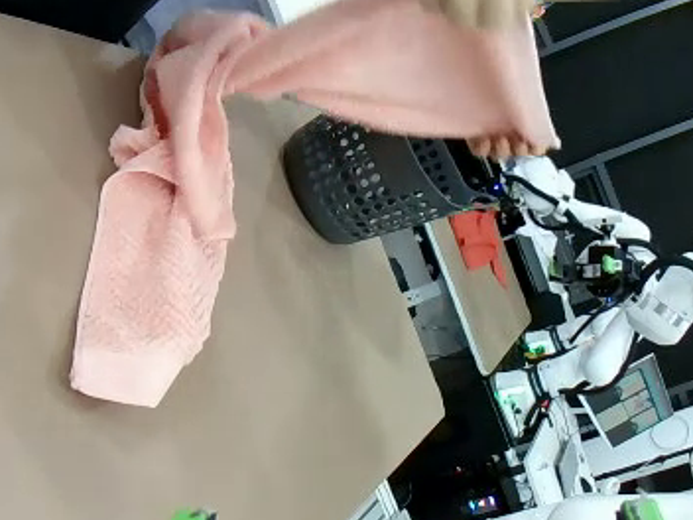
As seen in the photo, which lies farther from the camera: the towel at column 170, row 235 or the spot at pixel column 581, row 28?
The spot at pixel column 581, row 28

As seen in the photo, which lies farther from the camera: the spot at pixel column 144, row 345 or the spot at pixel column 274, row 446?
The spot at pixel column 274, row 446

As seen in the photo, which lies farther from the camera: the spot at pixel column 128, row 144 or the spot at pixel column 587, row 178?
The spot at pixel column 587, row 178

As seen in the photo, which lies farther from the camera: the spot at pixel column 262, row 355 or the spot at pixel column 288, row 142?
The spot at pixel column 288, row 142

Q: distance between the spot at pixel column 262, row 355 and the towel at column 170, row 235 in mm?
About 183 millimetres

